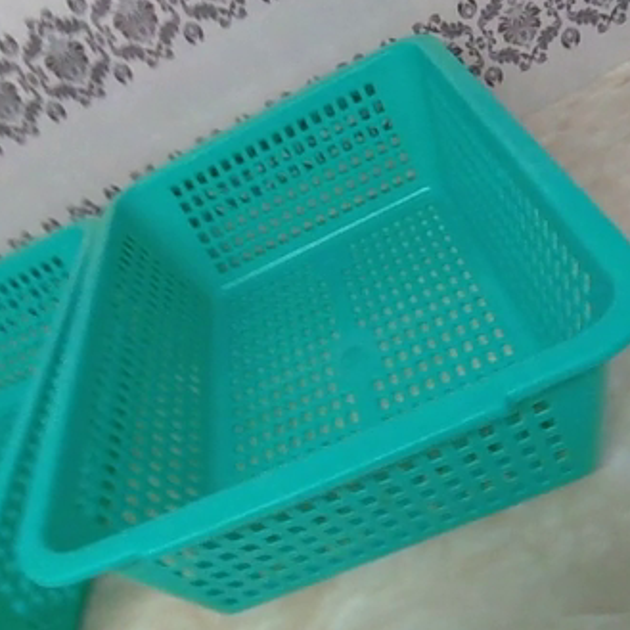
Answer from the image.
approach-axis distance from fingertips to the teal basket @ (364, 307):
36 cm
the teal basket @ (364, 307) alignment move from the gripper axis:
right 6 cm, down 15 cm
